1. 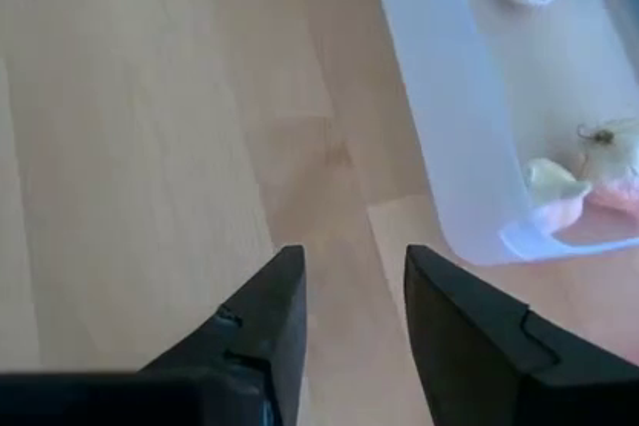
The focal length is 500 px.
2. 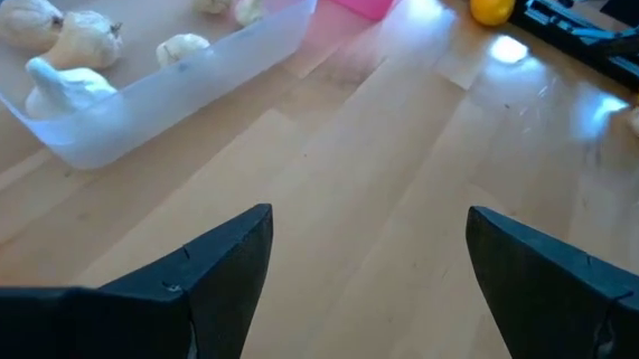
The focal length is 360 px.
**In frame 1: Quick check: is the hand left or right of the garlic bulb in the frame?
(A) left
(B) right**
A

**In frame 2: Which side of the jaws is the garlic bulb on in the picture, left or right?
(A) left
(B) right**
A

